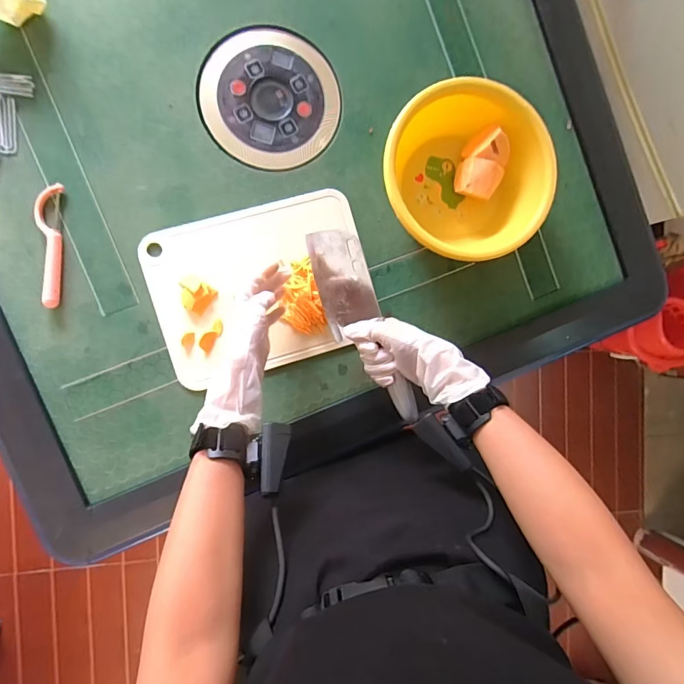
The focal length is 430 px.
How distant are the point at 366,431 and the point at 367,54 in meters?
0.539

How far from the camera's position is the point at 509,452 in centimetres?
37.9

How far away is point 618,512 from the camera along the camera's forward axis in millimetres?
1505

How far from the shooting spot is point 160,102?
1.857ft

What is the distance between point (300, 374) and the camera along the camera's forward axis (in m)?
0.601

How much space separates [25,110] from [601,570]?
2.558 feet

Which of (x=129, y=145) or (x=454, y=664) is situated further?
(x=129, y=145)

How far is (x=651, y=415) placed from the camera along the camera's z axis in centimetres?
158.3

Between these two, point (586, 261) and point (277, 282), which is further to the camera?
point (586, 261)

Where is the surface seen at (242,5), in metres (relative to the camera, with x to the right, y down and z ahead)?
(-0.133, -0.452, 0.572)

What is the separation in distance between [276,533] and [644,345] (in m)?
1.238

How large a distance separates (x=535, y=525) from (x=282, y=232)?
462 millimetres

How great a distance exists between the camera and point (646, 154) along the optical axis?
0.765m

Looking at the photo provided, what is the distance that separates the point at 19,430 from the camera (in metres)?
0.545

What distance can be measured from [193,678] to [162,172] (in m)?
0.552

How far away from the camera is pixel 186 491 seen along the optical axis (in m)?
0.366

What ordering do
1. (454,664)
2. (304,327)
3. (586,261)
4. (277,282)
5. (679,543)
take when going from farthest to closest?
(679,543) > (586,261) > (304,327) > (277,282) > (454,664)

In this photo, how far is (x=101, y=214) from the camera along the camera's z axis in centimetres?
56.0

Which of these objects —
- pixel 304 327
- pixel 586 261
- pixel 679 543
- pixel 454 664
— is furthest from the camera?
pixel 679 543

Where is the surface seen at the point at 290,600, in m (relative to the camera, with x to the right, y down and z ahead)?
(-0.043, 0.213, 0.352)

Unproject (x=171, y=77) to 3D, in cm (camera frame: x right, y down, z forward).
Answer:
(-22.7, -35.2, 56.7)

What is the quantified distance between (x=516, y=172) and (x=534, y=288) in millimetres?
169

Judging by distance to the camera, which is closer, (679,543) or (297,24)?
(297,24)
